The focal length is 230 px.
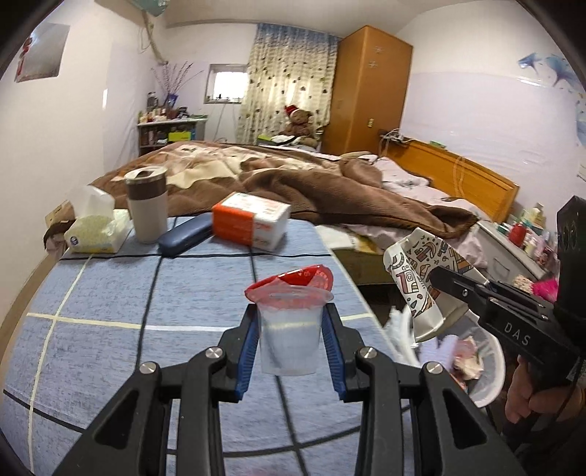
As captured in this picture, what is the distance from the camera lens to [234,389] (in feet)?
0.200

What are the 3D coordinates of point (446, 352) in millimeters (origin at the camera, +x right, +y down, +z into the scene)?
(264, 169, 285)

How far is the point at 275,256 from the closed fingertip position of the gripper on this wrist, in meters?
0.272

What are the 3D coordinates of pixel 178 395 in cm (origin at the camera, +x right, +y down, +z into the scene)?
(-3.9, 5.0, 6.0)

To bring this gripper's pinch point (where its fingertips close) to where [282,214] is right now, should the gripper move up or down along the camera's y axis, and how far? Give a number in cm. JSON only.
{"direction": "up", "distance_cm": 10.5}

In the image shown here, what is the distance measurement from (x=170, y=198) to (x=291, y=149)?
1.365 metres

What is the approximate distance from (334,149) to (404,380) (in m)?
2.459

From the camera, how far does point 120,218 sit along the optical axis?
0.348 meters

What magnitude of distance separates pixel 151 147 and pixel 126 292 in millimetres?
2381

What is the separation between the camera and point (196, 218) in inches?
16.77

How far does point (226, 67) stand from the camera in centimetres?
188.2

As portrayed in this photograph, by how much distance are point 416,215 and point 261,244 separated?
67.6cm

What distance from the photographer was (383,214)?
0.723 metres

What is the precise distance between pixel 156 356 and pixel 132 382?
0.199 m

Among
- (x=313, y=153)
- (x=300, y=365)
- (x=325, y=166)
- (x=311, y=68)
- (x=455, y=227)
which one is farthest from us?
(x=311, y=68)

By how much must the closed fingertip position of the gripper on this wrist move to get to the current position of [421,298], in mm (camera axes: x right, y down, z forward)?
(98, 0, 15)

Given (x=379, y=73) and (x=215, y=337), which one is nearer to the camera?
(x=215, y=337)

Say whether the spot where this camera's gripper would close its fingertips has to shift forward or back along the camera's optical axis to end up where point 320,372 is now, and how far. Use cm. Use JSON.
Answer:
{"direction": "forward", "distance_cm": 9.9}

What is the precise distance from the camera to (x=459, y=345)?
292mm

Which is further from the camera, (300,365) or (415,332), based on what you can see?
(415,332)

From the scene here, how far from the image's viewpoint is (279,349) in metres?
0.102

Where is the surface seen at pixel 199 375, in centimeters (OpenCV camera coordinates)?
(-2.9, 4.0, 6.1)

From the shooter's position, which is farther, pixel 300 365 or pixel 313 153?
pixel 313 153

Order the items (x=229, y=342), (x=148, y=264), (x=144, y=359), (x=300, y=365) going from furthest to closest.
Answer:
(x=148, y=264), (x=144, y=359), (x=300, y=365), (x=229, y=342)

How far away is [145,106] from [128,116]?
377 mm

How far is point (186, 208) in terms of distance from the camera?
597mm

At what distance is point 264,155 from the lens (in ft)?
4.585
